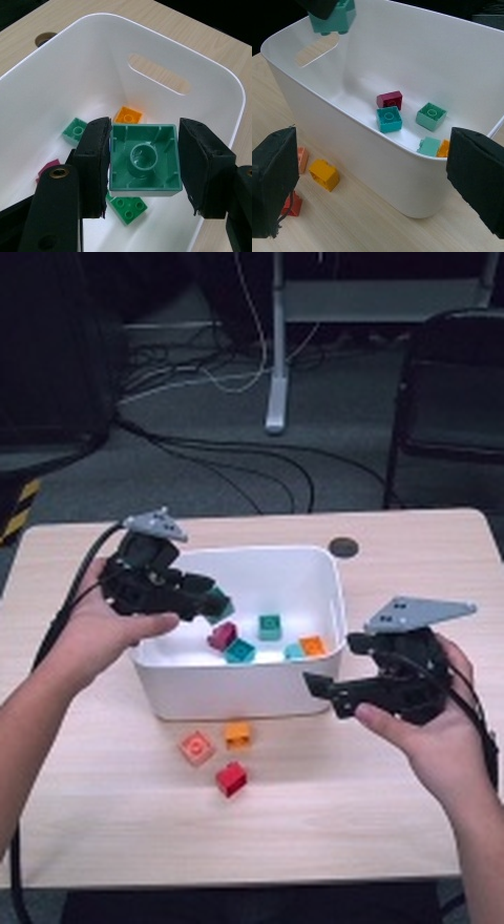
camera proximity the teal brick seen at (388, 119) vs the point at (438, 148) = the point at (438, 148)
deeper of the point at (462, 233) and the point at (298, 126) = the point at (298, 126)
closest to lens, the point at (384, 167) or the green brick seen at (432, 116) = the point at (384, 167)
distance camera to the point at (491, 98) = 288mm
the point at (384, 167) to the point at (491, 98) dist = 169mm
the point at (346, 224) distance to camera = 267mm
